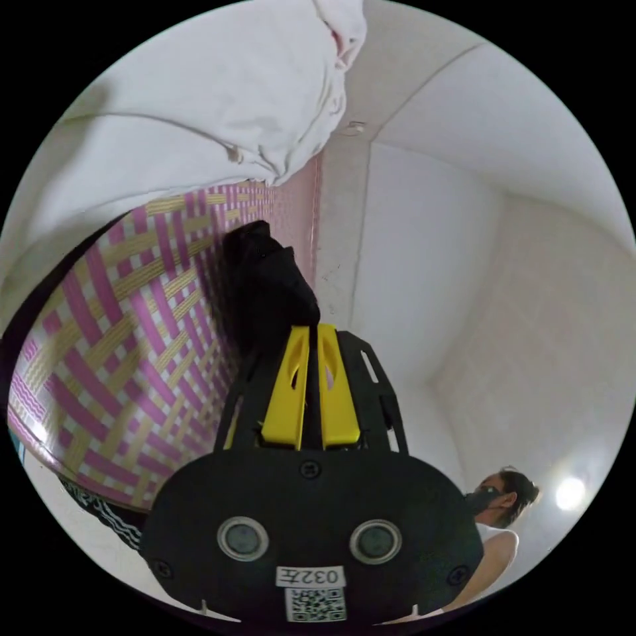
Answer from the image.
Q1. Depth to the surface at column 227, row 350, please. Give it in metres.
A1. approximately 0.367 m

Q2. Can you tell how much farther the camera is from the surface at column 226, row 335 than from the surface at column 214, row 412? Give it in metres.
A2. approximately 0.055 m

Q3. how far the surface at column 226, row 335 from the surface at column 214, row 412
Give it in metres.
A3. approximately 0.159 m

